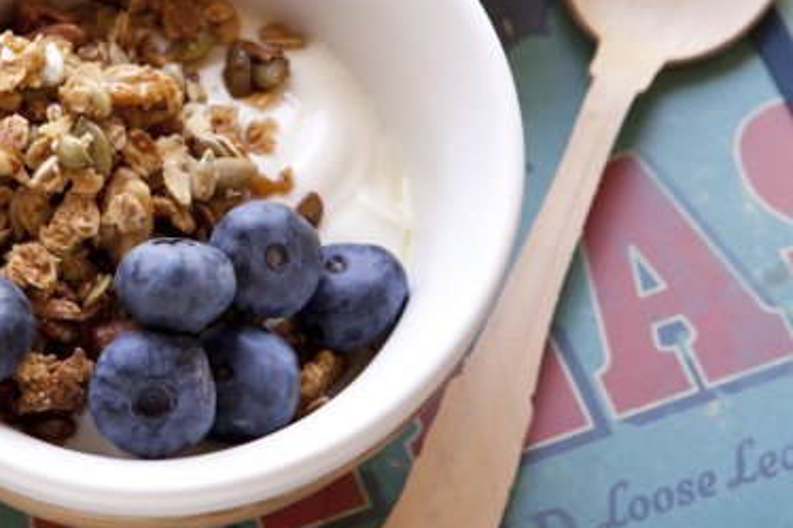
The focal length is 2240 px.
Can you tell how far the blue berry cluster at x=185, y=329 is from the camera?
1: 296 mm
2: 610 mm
1
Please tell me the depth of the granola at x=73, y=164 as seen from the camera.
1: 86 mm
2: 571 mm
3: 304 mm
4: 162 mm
3
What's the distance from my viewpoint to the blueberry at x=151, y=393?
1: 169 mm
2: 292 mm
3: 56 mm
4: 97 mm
2
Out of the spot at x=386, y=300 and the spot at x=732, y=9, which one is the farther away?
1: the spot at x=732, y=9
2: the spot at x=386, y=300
1
